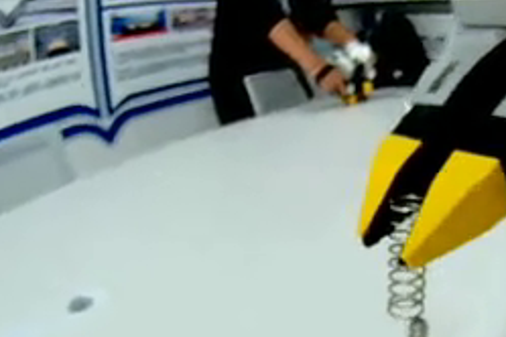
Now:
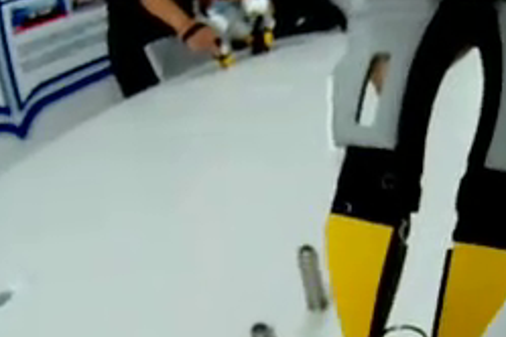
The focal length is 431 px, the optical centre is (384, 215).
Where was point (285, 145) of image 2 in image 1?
hidden
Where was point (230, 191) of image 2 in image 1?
[329, 244]
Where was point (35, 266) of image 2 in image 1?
[118, 282]
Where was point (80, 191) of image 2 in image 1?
[171, 214]
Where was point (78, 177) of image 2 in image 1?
[169, 199]
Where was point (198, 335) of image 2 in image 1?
out of view
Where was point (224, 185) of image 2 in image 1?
[323, 237]
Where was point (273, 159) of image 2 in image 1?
hidden
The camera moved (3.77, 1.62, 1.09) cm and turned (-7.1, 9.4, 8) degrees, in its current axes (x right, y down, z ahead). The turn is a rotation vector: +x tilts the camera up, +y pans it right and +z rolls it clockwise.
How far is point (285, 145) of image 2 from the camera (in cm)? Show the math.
In image 1: hidden, so can't triangulate
Estimated depth ≈ 64.7 cm
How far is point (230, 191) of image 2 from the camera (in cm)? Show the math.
In image 1: (329, 244)
Lens distortion: too large to triangulate
Estimated depth ≈ 52.7 cm
